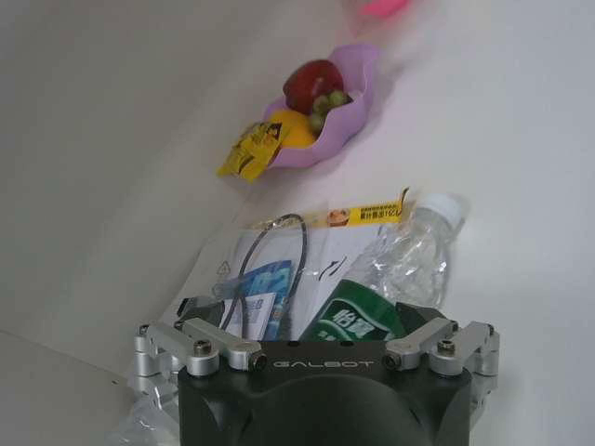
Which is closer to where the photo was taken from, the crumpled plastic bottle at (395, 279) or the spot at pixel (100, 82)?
the crumpled plastic bottle at (395, 279)
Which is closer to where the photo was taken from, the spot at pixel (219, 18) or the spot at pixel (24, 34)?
the spot at pixel (24, 34)
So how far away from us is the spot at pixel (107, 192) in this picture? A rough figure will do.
465 millimetres
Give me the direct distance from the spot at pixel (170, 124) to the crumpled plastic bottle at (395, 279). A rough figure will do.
393 millimetres
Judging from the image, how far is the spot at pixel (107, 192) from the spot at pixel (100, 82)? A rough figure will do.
137 millimetres
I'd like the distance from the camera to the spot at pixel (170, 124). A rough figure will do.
500 millimetres
